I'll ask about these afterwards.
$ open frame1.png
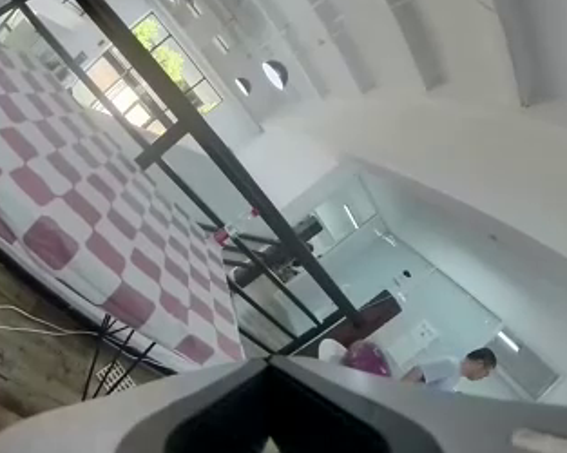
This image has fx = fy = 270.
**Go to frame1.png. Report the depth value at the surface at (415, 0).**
It's about 2.57m away.

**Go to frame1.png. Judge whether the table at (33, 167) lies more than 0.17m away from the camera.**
Yes

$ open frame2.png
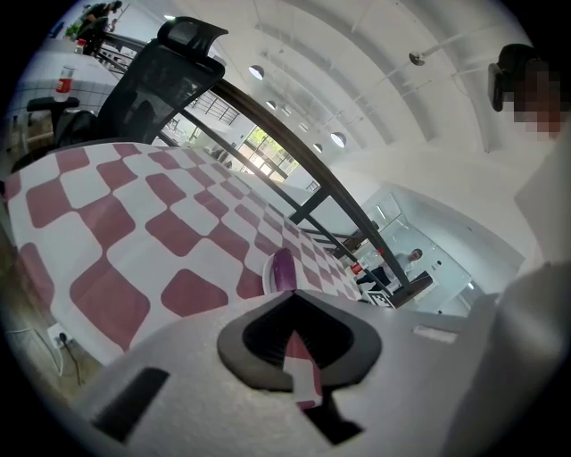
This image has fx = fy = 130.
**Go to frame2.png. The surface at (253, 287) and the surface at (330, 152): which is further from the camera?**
It would be the surface at (330, 152).

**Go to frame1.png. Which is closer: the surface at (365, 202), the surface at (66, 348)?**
The surface at (66, 348) is nearer.

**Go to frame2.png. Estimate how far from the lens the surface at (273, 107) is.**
Approximately 4.53m.

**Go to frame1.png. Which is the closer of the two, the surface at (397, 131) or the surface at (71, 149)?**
The surface at (71, 149) is closer to the camera.

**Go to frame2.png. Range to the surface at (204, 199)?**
Close to 0.30m.

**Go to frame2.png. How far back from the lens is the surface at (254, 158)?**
Maybe 5.09m.

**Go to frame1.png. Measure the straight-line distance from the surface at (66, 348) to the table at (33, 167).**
Best guess: 0.93m.

